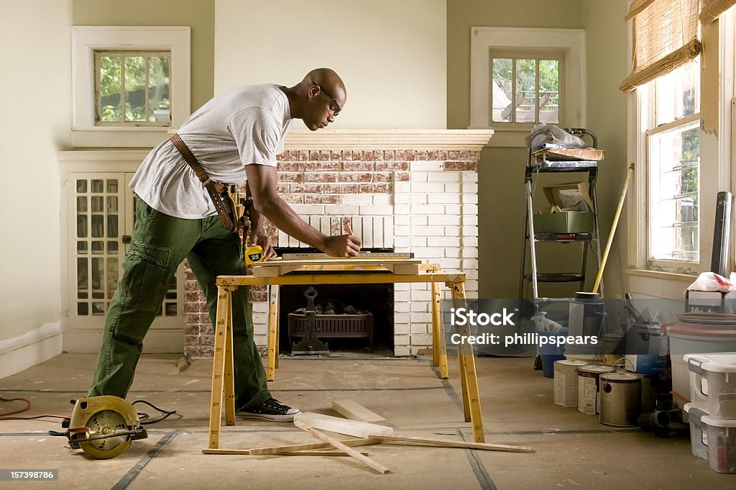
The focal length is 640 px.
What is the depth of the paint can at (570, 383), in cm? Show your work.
Opposite edges: (570, 360), (570, 407)
Actual size ≈ 22.0 cm
Size in the image = 407 − 360 = 47 px
Distance from the camera = focal length × actual size / size in the image = 640 × 22.0 / 47 = 299.6 cm
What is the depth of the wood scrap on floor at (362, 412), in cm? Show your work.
Opposite edges: (335, 400), (383, 424)
Actual size ≈ 23.2 cm
Size in the image = √((383 − 335)² + (424 − 400)²) = 54 px
Distance from the camera = focal length × actual size / size in the image = 640 × 23.2 / 54 = 275.0 cm
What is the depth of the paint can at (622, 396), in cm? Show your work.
Opposite edges: (620, 372), (620, 427)
Actual size ≈ 22.7 cm
Size in the image = 427 − 372 = 55 px
Distance from the camera = focal length × actual size / size in the image = 640 × 22.7 / 55 = 264.1 cm
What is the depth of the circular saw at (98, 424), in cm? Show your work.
Opposite edges: (49, 431), (146, 431)
Actual size ≈ 33.5 cm
Size in the image = 146 − 49 = 97 px
Distance from the camera = focal length × actual size / size in the image = 640 × 33.5 / 97 = 221.0 cm
